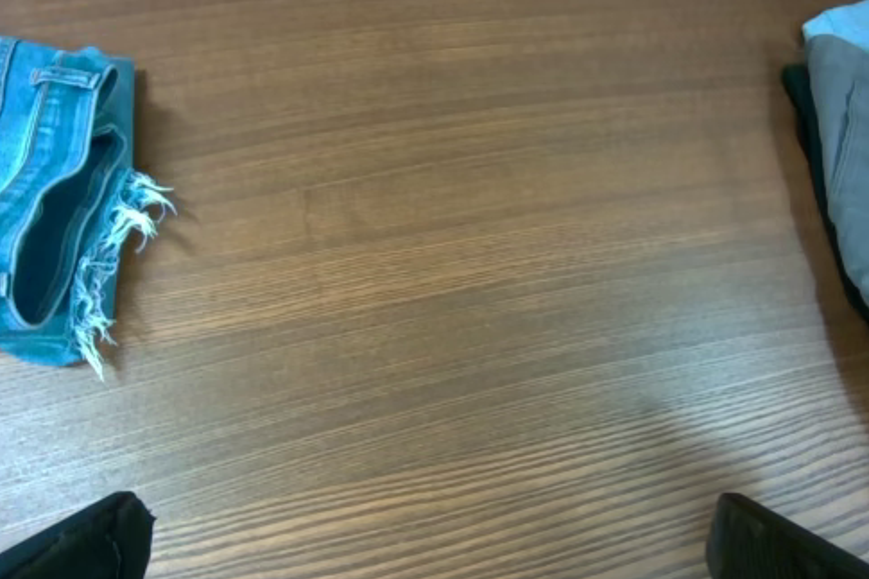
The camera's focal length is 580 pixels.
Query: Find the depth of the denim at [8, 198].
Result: Depth: 13.5 inches.
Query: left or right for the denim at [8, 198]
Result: The answer is left.
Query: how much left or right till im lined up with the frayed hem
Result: 7.9 inches left or so.
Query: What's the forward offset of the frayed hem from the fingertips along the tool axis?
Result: The frayed hem is 12.6 inches ahead.
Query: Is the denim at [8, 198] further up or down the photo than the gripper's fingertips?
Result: In the photo, the denim at [8, 198] appears further up.
